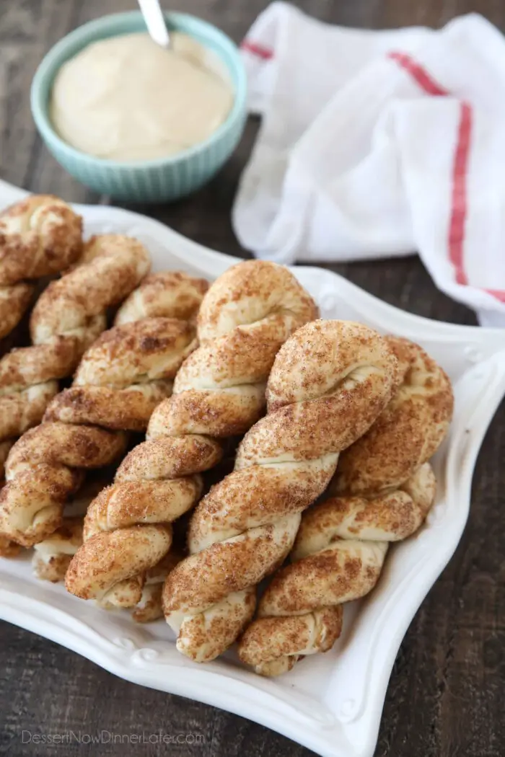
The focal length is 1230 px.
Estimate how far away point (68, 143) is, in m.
0.620
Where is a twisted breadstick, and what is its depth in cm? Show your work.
Pixel: (190, 430)
Endpoints: (90, 596), (280, 267)
Span in pixels = sqrt((280 - 90)**2 + (596 - 267)**2) = 380 px
Actual span ~ 15.1 cm
Distance from the camera = focal length * actual span / span in pixels = 1230 * 15.1 / 380 = 48.9 cm
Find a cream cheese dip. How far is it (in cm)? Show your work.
Pixel: (138, 96)
Endpoints: (49, 106), (231, 88)
Span in pixels = sqrt((231 - 49)**2 + (106 - 88)**2) = 183 px
Actual span ~ 9.3 cm
Distance from the camera = focal length * actual span / span in pixels = 1230 * 9.3 / 183 = 62.5 cm
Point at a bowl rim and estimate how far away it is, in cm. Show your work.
Pixel: (97, 27)
Endpoints: (30, 99), (245, 80)
Span in pixels = sqrt((245 - 30)**2 + (99 - 80)**2) = 216 px
Actual span ~ 11.0 cm
Distance from the camera = focal length * actual span / span in pixels = 1230 * 11.0 / 216 = 62.6 cm
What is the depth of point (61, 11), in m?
0.740
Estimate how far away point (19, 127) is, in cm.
69.7
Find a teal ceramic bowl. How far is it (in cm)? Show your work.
Pixel: (159, 169)
Endpoints: (31, 90), (237, 141)
Span in pixels = sqrt((237 - 31)**2 + (141 - 90)**2) = 212 px
Actual span ~ 10.8 cm
Distance from the camera = focal length * actual span / span in pixels = 1230 * 10.8 / 212 = 62.7 cm
